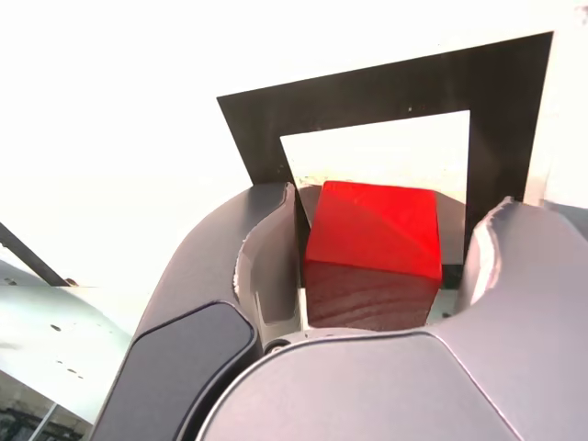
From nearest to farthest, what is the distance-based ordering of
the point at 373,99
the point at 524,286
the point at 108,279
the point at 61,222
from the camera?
the point at 524,286 < the point at 373,99 < the point at 61,222 < the point at 108,279

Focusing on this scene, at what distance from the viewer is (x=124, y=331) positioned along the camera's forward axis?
28.3cm

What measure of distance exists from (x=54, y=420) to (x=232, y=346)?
412.7 cm

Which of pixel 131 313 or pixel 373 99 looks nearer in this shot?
pixel 373 99

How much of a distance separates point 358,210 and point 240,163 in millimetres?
50

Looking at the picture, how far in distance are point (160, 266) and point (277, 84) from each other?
0.135m

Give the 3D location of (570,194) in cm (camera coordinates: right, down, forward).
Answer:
(9.2, -0.9, 11.8)

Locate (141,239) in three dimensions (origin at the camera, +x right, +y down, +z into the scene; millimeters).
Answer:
(-80, 10, 191)

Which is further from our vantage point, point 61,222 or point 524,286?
point 61,222

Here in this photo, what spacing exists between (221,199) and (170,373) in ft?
0.330

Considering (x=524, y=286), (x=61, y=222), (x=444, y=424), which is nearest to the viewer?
(x=444, y=424)

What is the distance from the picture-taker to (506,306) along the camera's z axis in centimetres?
6.5

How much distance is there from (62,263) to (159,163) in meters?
0.131

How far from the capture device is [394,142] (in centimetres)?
11.9

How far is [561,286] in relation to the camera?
0.069m

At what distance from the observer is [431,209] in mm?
119

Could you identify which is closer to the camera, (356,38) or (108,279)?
(356,38)

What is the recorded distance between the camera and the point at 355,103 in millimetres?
113

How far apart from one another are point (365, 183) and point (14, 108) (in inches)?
5.79

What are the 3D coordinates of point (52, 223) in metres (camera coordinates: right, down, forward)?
(-0.134, 0.002, 0.200)

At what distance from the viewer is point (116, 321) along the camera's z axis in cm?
27.3

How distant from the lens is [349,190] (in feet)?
0.425

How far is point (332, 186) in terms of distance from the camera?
0.435 ft
